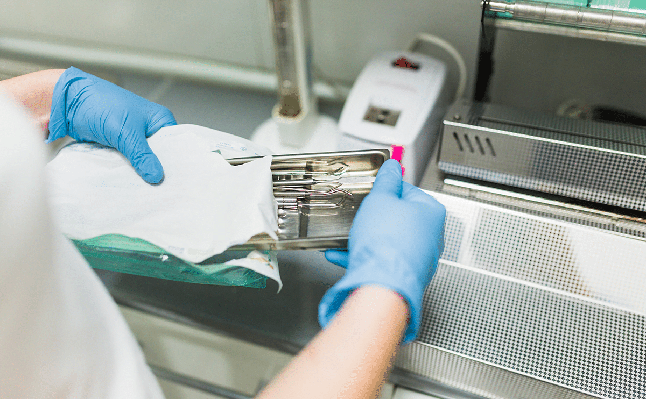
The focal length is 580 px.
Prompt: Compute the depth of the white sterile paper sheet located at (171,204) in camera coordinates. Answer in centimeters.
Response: 63.3 centimetres

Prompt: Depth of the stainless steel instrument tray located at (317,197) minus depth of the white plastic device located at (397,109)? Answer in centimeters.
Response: -24.7 centimetres

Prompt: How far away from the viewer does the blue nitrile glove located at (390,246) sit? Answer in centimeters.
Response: 56.9 centimetres

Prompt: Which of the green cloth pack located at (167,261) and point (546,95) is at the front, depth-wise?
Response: the green cloth pack located at (167,261)

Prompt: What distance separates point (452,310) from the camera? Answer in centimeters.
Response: 68.0 centimetres

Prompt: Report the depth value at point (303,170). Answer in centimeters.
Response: 66.0 centimetres

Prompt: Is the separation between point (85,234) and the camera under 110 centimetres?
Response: yes

